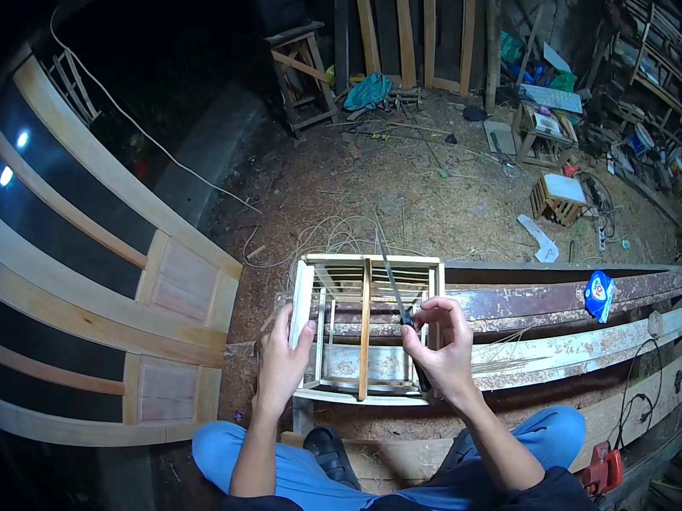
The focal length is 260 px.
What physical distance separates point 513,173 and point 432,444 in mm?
1720

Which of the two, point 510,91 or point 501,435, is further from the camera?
point 510,91

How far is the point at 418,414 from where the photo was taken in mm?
886

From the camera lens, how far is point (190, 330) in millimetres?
1152

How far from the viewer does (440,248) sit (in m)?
1.369

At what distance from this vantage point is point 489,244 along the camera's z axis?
51.73 inches

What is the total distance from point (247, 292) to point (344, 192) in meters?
0.866

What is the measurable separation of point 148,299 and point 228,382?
2.221ft

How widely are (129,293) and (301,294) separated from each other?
90.0 cm

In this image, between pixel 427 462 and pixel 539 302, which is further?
pixel 539 302

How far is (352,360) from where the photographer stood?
0.668 m

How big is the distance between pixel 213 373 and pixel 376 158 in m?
1.714

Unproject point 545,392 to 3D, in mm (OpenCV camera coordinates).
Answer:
(905, 623, 784)

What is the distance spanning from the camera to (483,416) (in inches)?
9.69

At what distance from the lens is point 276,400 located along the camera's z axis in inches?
11.77

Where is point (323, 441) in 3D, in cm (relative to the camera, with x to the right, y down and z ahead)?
(-5.9, 49.8, 57.4)

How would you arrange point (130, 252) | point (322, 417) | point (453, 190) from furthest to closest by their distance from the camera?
point (453, 190), point (322, 417), point (130, 252)

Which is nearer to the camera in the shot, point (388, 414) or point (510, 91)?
point (388, 414)

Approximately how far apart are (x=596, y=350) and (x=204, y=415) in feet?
5.845

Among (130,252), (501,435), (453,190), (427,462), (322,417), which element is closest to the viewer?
(501,435)

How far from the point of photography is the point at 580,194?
39.22 inches

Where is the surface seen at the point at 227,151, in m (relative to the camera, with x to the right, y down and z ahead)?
(-1.085, -0.979, 2.174)

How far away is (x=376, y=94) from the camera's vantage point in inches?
71.84
